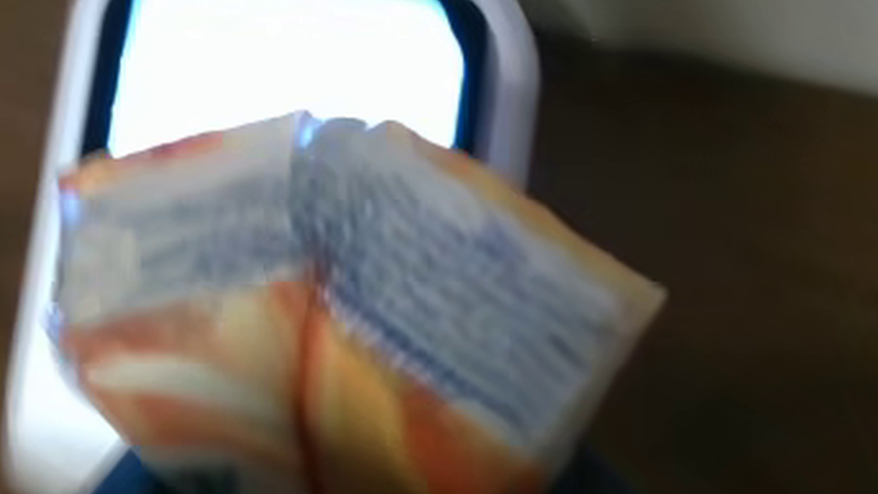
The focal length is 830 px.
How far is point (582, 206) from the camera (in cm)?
22.8
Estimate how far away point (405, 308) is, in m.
0.071
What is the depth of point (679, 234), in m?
0.224
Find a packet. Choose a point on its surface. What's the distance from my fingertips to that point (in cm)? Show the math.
Where the fingertips would meet: at (336, 470), depth ≈ 9.5 cm
Packet: at (349, 331), depth ≈ 7.1 cm
Ahead = object depth − fingertip depth = 7.1 − 9.5 = -2.4 cm
Right of the fingertips ≈ 0.1 cm
Down from the fingertips ≈ -2.1 cm
Total distance = √(ahead² + right² + down²) = √((-2.4)² + 0.1² + (-2.1)²) = 3.2 cm
